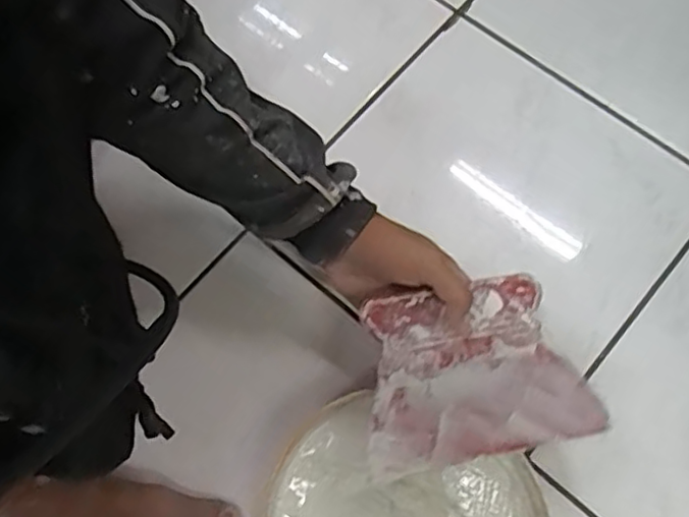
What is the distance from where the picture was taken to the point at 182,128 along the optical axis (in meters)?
0.426

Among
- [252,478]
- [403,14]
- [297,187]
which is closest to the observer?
[297,187]

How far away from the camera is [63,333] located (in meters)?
0.339

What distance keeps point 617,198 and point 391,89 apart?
234 mm

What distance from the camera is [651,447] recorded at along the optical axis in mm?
523

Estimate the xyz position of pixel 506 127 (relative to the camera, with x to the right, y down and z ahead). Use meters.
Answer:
(0.153, -0.124, 0.632)

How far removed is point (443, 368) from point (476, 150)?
0.250 meters

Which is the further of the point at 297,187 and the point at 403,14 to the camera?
the point at 403,14

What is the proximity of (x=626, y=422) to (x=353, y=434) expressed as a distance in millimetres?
220

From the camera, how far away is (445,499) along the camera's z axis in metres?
0.505

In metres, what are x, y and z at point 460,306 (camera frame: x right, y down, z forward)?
(0.081, 0.034, 0.470)

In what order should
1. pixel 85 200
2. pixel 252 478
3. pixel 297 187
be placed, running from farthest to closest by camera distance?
pixel 252 478, pixel 297 187, pixel 85 200

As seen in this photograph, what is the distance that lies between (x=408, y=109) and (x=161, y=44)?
11.89 inches

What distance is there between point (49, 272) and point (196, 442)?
9.67 inches

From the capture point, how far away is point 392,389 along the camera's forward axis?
0.454 meters

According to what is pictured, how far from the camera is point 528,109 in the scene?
2.070 ft

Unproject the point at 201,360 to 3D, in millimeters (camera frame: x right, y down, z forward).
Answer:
(-120, 86, 562)

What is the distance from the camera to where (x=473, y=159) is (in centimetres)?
63.1

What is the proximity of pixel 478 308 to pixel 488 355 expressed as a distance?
3.5 centimetres

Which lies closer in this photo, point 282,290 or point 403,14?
point 282,290

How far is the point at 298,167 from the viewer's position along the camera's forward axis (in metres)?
0.457

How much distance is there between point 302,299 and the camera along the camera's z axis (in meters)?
0.577

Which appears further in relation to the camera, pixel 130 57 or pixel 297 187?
pixel 297 187
